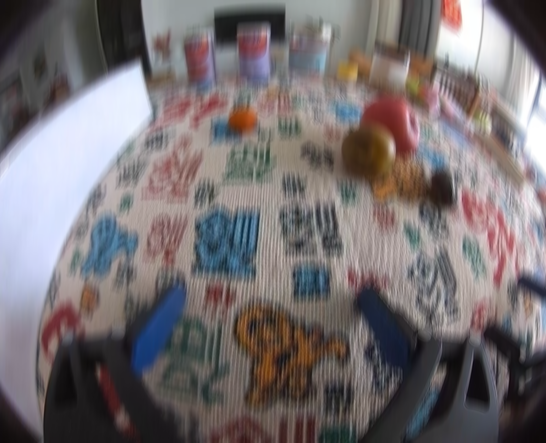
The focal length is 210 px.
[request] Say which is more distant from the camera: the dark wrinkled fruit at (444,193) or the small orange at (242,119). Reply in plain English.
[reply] Looks like the small orange.
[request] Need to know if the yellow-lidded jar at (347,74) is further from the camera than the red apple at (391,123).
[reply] Yes.
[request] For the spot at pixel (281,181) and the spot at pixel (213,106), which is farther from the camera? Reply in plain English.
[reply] I think the spot at pixel (213,106).
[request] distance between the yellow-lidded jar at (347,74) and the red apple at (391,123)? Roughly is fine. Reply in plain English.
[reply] Approximately 29 centimetres.
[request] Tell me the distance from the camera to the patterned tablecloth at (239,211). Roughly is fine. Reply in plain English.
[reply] I'd estimate 15 centimetres.
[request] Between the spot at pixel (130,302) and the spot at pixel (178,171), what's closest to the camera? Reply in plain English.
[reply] That's the spot at pixel (130,302).
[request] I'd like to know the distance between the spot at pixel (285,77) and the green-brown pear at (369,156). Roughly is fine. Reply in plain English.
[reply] Approximately 35 centimetres.
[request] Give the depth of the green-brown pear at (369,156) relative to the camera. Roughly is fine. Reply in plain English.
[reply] It's 14 centimetres away.
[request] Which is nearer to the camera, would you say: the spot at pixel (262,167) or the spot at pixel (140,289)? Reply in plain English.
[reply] Pretty sure it's the spot at pixel (140,289).
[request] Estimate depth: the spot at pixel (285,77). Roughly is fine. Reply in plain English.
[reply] About 37 centimetres from the camera.
